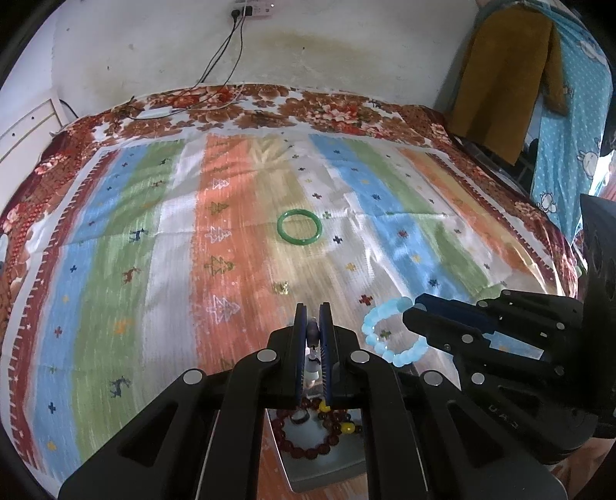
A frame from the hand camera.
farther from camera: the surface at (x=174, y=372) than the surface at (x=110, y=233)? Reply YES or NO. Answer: NO
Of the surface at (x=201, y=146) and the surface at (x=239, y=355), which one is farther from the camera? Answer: surface at (x=201, y=146)
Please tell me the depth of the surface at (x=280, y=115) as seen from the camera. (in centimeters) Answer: 74.7
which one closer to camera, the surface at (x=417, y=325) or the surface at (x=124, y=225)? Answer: surface at (x=417, y=325)
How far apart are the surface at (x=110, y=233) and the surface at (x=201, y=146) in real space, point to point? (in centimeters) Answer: 33.9
